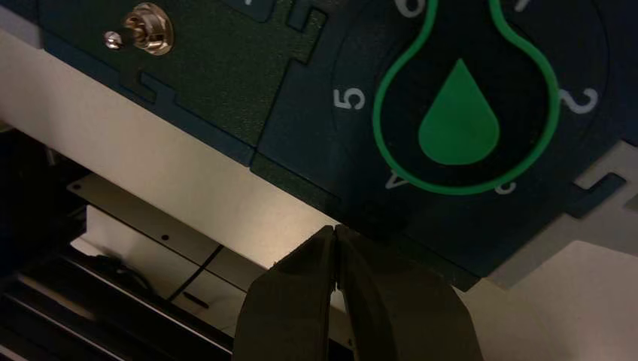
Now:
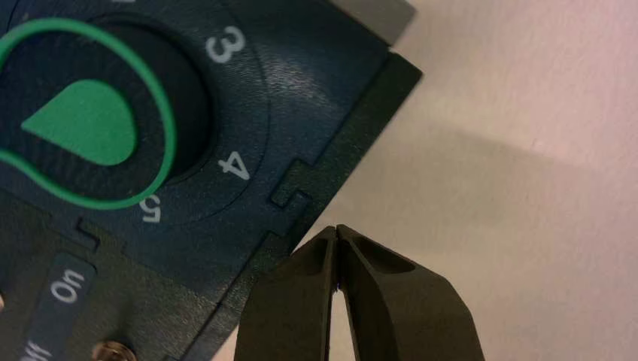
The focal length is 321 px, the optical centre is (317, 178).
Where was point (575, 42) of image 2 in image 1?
out of view
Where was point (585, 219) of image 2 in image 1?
out of view
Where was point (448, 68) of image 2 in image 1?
out of view
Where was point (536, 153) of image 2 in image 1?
out of view
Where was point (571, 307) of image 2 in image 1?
out of view
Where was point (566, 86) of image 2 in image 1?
out of view
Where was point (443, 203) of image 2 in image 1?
out of view
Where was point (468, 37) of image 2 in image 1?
out of view
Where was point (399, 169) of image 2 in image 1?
out of view
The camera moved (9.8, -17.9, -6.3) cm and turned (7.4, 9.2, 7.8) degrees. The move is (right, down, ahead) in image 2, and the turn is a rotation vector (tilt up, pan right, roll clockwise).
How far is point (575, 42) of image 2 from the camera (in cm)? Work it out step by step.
In image 1: out of view, so can't triangulate
Estimated depth ≈ 15.1 cm
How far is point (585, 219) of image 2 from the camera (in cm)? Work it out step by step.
In image 1: out of view, so can't triangulate
Estimated depth ≈ 18.0 cm
